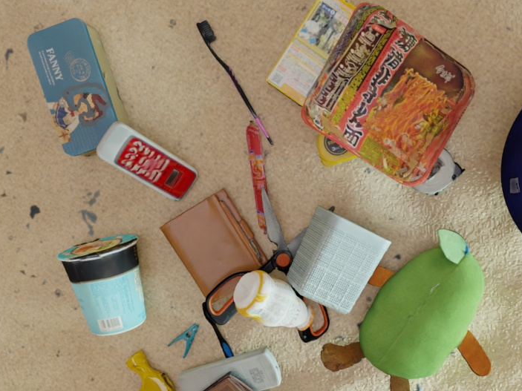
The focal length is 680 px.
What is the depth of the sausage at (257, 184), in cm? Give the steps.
Edge pixels: (252, 120), (264, 233)
Actual size across the view ≈ 15.5 cm
Apparent size = √((264 − 252)² + (233 − 120)²) = 114 px
Distance from the camera = focal length × actual size ÷ apparent size = 680 × 15.5 ÷ 114 = 92.5 cm
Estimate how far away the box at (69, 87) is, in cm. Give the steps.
Edge pixels: (47, 27), (91, 152)
Actual size across the view ≈ 18.0 cm
Apparent size = √((91 − 47)² + (152 − 27)²) = 133 px
Distance from the camera = focal length × actual size ÷ apparent size = 680 × 18.0 ÷ 133 = 92.0 cm
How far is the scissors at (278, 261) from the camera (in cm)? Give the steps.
Edge pixels: (263, 188), (315, 340)
Actual size across the view ≈ 21.9 cm
Apparent size = √((315 − 263)² + (340 − 188)²) = 161 px
Distance from the camera = focal length × actual size ÷ apparent size = 680 × 21.9 ÷ 161 = 92.5 cm
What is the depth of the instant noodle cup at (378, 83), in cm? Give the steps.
Edge pixels: (328, 58), (454, 130)
Actual size across the view ≈ 18.0 cm
Apparent size = √((454 − 328)² + (130 − 58)²) = 145 px
Distance from the camera = focal length × actual size ÷ apparent size = 680 × 18.0 ÷ 145 = 84.4 cm
